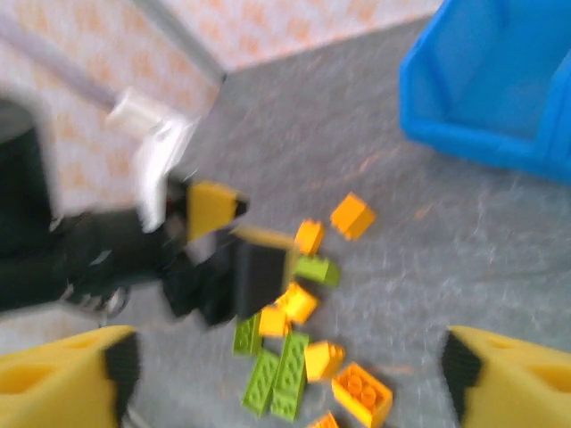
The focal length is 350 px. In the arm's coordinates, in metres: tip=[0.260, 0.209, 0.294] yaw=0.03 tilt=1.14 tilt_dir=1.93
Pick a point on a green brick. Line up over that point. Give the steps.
Green brick: pixel (259, 390)
Where the gripper would land: (484, 406)
Error right in the picture ≈ -0.229 m
Error up in the picture ≈ 0.025 m
Picture right, in the arm's axes = (cos(yaw), sin(yaw)) = (cos(0.03), sin(0.03)) = (1.000, 0.030)
Picture up, in the arm's axes = (-sin(yaw), cos(yaw)) = (-0.030, 1.000)
Move = error right × picture right + error up × picture up = -0.229 × (1.000, 0.030) + 0.025 × (-0.030, 1.000) = (-0.230, 0.018) m
Target = tip + move = (0.260, 0.209) + (-0.230, 0.018) = (0.030, 0.227) m
Distance to move = √((-0.230)² + 0.018²) = 0.231 m
Lined up to begin with (within 0.02 m)? 0.231 ≥ 0.02, so no
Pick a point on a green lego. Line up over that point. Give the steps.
Green lego: pixel (246, 336)
Where the gripper would land: (484, 406)
Error right in the picture ≈ -0.247 m
Error up in the picture ≈ 0.086 m
Picture right, in the arm's axes = (cos(yaw), sin(yaw)) = (cos(0.03), sin(0.03)) = (1.000, 0.030)
Picture up, in the arm's axes = (-sin(yaw), cos(yaw)) = (-0.030, 1.000)
Move = error right × picture right + error up × picture up = -0.247 × (1.000, 0.030) + 0.086 × (-0.030, 1.000) = (-0.250, 0.079) m
Target = tip + move = (0.260, 0.209) + (-0.250, 0.079) = (0.010, 0.288) m
Distance to move = √((-0.250)² + 0.079²) = 0.262 m
Lined up to begin with (within 0.02 m)? 0.262 ≥ 0.02, so no
